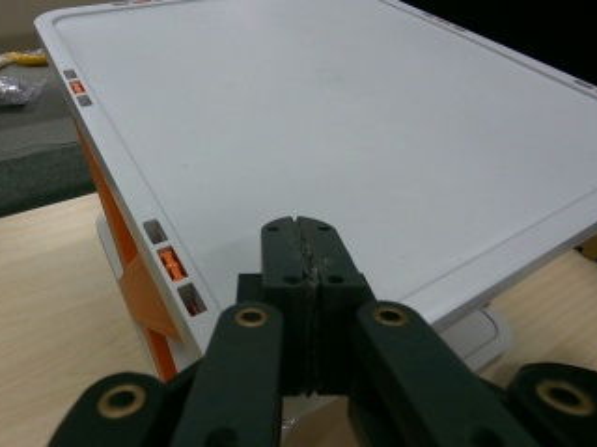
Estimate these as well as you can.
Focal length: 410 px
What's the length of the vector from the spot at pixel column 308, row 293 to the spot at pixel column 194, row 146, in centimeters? roughly 9.3 cm
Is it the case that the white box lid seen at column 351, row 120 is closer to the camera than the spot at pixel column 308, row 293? no
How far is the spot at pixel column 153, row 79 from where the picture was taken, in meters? It's 0.179 m away.
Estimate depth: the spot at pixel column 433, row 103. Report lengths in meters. That's 0.194 m.
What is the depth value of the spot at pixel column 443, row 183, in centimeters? The camera is 15.3 cm from the spot at pixel column 443, row 183.
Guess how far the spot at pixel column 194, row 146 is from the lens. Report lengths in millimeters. Around 149 mm.
